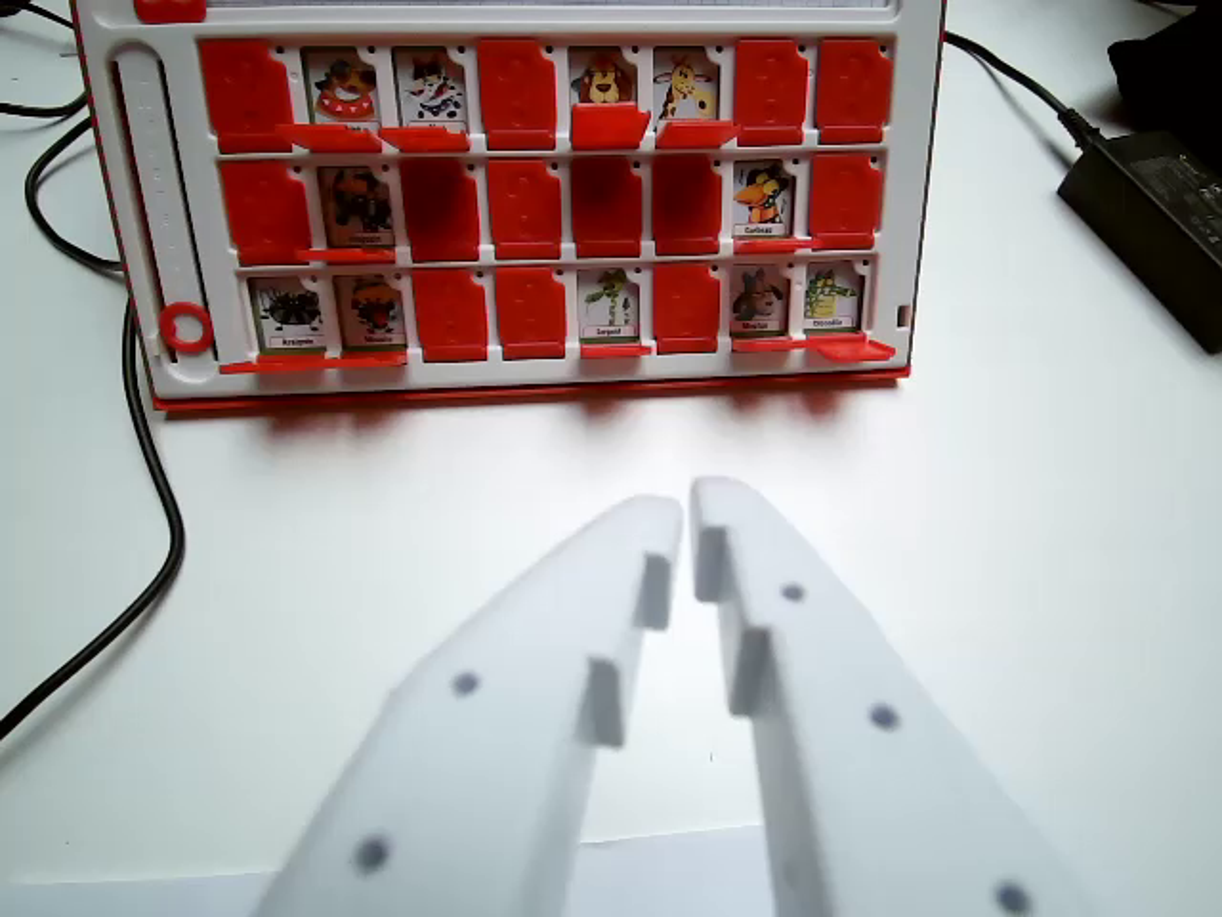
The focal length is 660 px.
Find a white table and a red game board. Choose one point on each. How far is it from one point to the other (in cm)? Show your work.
White table: pixel (1070, 574), depth ~ 24.8 cm
Red game board: pixel (535, 191), depth ~ 25.0 cm
Offset in the image plane ~ 24.7 cm
Depth offset = 25.0 - 24.8 = 0.2 cm
Distance = sqrt(offset in the image plane**2 + depth offset**2) = sqrt(24.7**2 + 0.2**2) = 24.7 cm
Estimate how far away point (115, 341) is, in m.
0.284
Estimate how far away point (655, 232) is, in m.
0.257
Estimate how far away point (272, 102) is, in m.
0.233
